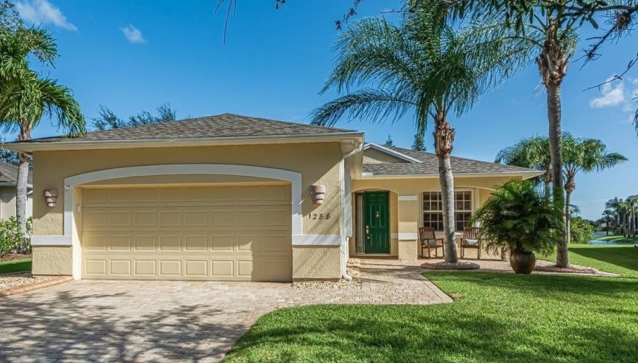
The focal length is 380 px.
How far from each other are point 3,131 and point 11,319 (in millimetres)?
9171

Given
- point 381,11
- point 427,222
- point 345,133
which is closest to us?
point 381,11

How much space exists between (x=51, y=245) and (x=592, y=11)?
34.5ft

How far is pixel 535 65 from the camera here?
1010 centimetres

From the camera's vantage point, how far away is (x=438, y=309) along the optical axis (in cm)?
572

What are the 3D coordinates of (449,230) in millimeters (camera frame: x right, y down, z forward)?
(3725, 1405, 10742)

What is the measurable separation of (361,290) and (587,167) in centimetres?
1971

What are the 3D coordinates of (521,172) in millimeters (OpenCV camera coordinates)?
(6929, -292, 12809)

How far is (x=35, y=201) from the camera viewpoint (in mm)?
8683

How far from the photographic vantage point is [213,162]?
838 centimetres

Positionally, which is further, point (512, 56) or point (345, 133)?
point (512, 56)

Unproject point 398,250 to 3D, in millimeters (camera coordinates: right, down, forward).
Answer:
(2737, 2387, 12923)

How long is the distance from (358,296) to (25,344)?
16.1ft

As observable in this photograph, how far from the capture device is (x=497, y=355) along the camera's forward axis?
3.92m

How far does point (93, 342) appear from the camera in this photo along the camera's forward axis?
15.3 ft

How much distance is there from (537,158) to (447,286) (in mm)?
16384

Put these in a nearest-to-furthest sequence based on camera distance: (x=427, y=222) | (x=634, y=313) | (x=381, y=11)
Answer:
(x=381, y=11), (x=634, y=313), (x=427, y=222)

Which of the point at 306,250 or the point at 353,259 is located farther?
the point at 353,259

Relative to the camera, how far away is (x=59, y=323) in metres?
5.47

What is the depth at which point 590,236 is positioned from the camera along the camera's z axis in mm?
23031

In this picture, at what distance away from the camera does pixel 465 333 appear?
180 inches

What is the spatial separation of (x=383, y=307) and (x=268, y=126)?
196 inches

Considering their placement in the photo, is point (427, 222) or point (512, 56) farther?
point (427, 222)
